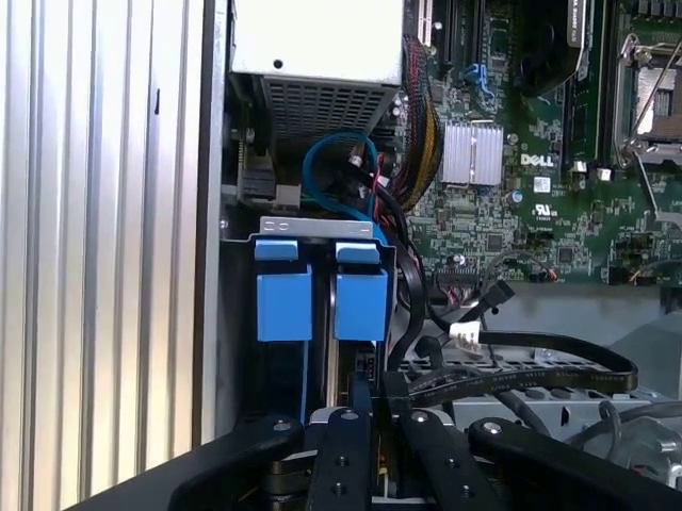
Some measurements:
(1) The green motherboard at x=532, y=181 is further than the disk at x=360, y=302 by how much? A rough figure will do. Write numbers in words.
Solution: fifteen centimetres
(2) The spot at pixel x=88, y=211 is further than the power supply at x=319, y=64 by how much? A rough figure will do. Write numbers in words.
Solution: fifteen centimetres
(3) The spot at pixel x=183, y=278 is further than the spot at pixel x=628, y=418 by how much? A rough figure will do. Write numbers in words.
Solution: ten centimetres
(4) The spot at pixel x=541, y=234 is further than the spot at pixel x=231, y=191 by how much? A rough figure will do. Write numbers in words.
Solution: fourteen centimetres
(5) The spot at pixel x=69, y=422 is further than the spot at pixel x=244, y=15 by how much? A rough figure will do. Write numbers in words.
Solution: sixteen centimetres
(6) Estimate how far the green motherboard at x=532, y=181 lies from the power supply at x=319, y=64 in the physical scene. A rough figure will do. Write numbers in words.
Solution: twenty-two centimetres
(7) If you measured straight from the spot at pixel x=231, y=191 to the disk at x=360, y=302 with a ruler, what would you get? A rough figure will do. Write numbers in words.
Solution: seven centimetres
